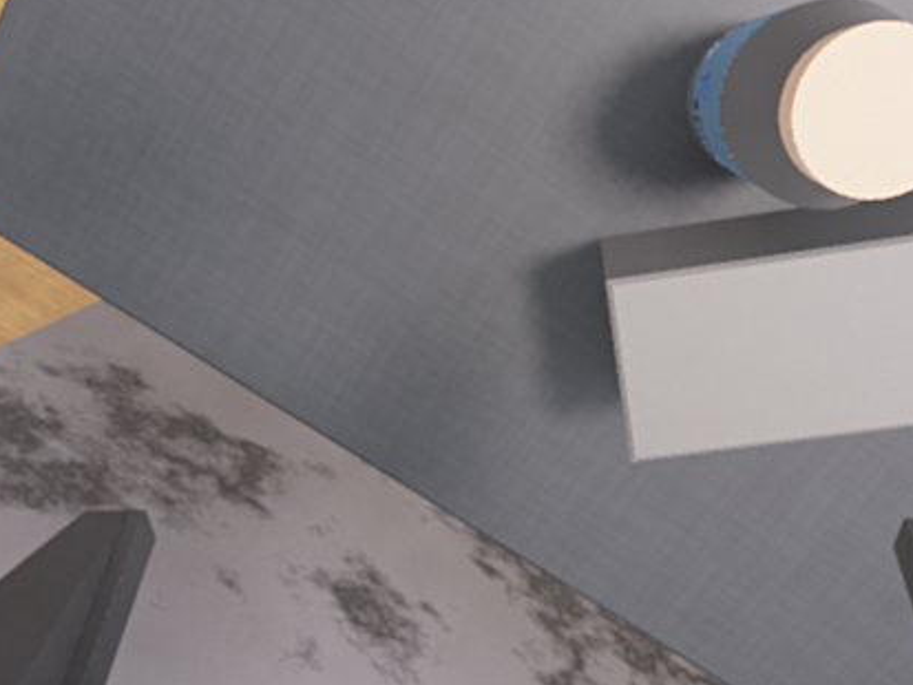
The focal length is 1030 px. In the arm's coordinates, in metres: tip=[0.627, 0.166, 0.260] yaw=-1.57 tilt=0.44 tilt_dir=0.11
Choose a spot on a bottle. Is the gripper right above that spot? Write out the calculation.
Bottle: pixel (832, 104)
Going straight down, the gripper lands at: (561, 228)
Gap right in the image ≈ 0.049 m
Gap up in the image ≈ 0.040 m
Image right, in the arm's axes = (cos(yaw), sin(yaw)) = (cos(-1.57), sin(-1.57)) = (0.001, -1.000)
Image up, in the arm's axes = (-sin(yaw), cos(yaw)) = (1.000, 0.001)
Move = gap right * image right + gap up * image up = 0.049 * (0.001, -1.000) + 0.040 * (1.000, 0.001) = (0.040, -0.049) m
Target = tip + move = (0.627, 0.166) + (0.040, -0.049) = (0.667, 0.117) m
Distance to move = sqrt(0.040^2 + (-0.049)^2) = 0.063 m
Lined up (within 0.02 m)? 0.063 >= 0.02, so no
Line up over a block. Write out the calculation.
Block: pixel (894, 312)
Going straight down, the gripper lands at: (561, 228)
Gap right in the image ≈ 0.080 m
Gap up in the image ≈ -0.008 m
Image right, in the arm's axes = (cos(yaw), sin(yaw)) = (cos(-1.57), sin(-1.57)) = (0.001, -1.000)
Image up, in the arm's axes = (-sin(yaw), cos(yaw)) = (1.000, 0.001)
Move = gap right * image right + gap up * image up = 0.080 * (0.001, -1.000) + (-0.008) * (1.000, 0.001) = (-0.008, -0.080) m
Target = tip + move = (0.627, 0.166) + (-0.008, -0.080) = (0.619, 0.086) m
Distance to move = sqrt((-0.008)^2 + (-0.080)^2) = 0.080 m
Already lined up (within 0.02 m)? 0.080 >= 0.02, so no
